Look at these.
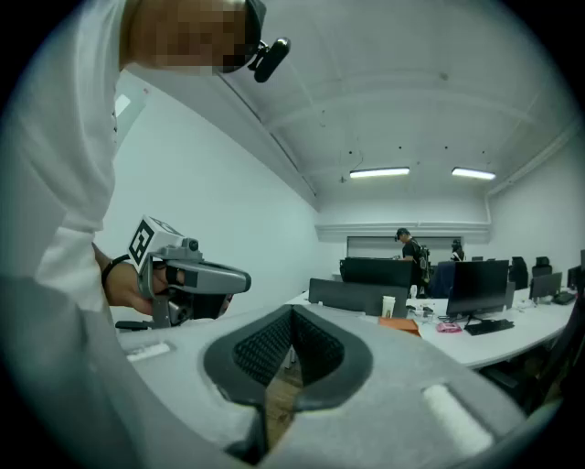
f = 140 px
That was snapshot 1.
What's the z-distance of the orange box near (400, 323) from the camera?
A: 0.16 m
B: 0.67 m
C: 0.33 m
B
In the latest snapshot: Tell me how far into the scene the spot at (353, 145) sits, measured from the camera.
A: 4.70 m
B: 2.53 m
B
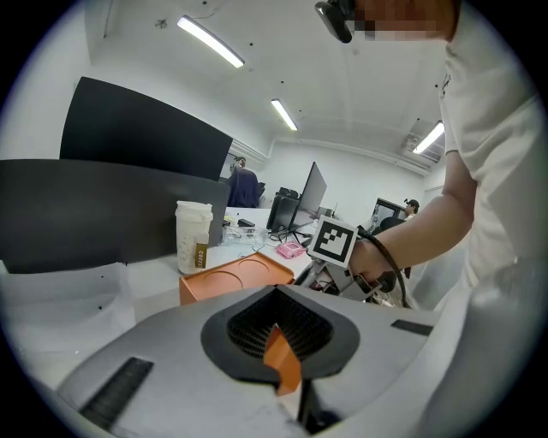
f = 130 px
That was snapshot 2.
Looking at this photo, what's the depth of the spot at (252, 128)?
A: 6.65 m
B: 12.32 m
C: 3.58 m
C
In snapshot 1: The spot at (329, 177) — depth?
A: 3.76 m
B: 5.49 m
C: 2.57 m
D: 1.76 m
A
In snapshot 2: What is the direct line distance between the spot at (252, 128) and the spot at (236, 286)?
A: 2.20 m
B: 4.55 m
B
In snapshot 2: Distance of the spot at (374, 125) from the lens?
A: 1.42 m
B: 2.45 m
B
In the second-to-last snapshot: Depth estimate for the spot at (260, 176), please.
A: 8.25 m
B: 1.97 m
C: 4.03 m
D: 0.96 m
B
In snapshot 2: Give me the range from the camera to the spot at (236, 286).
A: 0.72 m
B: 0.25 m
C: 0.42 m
B
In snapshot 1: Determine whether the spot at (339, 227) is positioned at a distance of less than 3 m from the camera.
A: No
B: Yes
A
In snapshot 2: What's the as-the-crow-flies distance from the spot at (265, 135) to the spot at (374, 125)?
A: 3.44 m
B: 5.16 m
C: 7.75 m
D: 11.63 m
A
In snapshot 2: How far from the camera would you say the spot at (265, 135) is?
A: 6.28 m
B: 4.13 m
B
